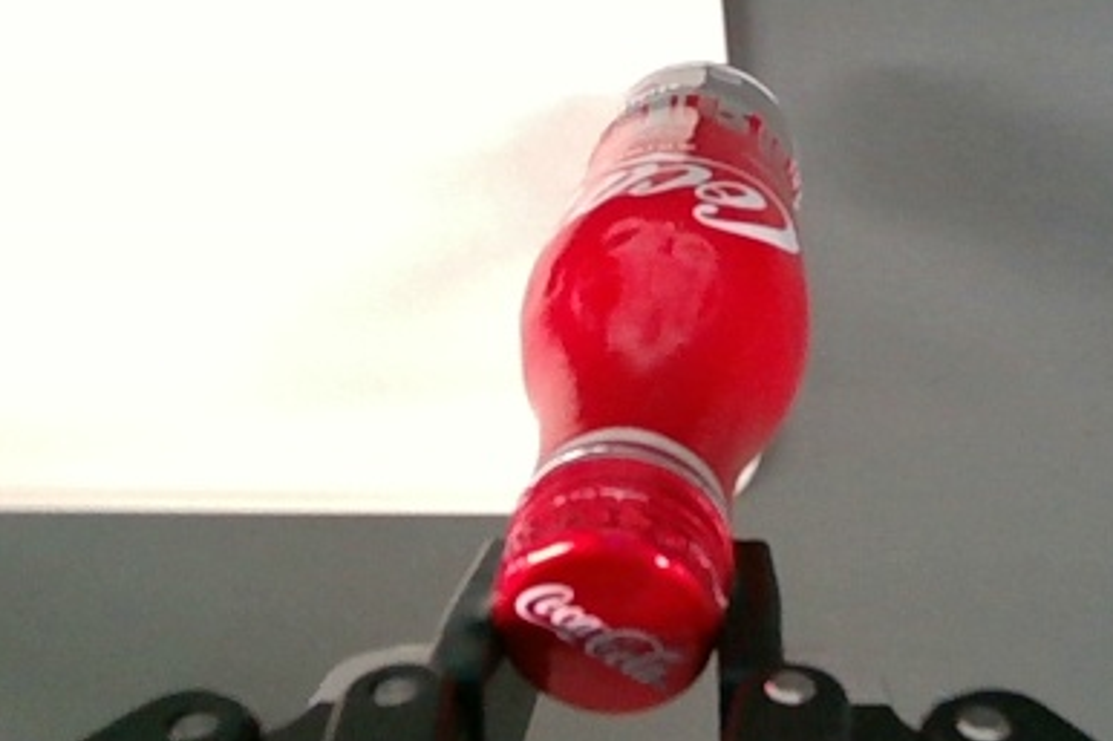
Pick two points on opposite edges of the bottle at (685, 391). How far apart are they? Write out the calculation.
Physical size ≈ 4.0 cm
Edge pixels: (527, 374), (791, 404)
Size in pixels = √((791 - 527)² + (404 - 374)²) = 266 px
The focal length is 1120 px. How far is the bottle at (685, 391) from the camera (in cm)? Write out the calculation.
Distance = focal length × physical size / size in pixels = 1120 × 4.0 / 266 = 16.8 cm
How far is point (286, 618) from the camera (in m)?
0.482
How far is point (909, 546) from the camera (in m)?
0.425
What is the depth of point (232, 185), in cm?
42.4
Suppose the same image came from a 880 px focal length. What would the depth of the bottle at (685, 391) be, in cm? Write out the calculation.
Distance = focal length × physical size / size in pixels = 880 × 4.0 / 266 = 13.2 cm
